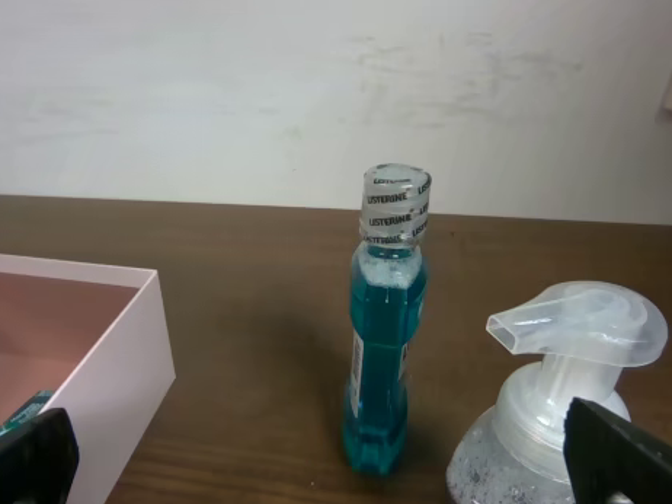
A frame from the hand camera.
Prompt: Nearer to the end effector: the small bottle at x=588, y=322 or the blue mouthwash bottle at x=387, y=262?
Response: The small bottle.

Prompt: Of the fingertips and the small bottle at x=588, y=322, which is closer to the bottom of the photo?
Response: The fingertips.

